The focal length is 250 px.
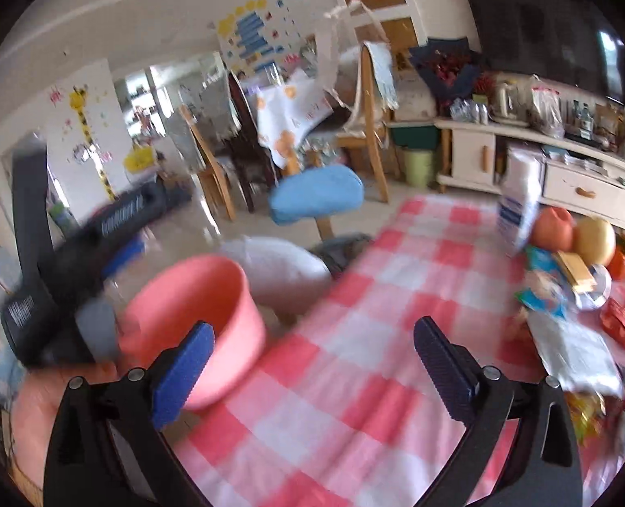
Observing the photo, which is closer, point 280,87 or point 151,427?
point 151,427

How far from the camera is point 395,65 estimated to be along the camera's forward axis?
1171 mm

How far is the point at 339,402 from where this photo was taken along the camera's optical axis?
19.1cm

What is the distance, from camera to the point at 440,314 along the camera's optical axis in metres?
0.236

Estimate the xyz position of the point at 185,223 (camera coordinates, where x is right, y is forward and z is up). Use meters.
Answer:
(-1.146, 2.037, 0.274)

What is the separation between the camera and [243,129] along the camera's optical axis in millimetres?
1136

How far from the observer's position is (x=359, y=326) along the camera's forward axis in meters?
0.254

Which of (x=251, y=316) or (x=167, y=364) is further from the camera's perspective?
(x=251, y=316)

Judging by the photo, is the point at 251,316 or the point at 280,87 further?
the point at 280,87

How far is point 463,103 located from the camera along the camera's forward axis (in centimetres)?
91.0

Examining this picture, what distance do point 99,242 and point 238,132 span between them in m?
1.287

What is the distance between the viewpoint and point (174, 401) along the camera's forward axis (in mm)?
68

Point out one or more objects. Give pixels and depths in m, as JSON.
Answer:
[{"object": "checkered desk", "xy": [337, 392], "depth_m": 0.199}]

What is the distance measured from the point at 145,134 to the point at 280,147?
3.073 meters

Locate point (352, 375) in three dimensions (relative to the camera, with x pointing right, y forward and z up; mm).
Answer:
(37, 210, -114)

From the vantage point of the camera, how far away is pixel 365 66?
3.000ft

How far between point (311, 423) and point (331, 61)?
4.275 ft

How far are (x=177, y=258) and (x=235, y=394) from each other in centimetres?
157.7
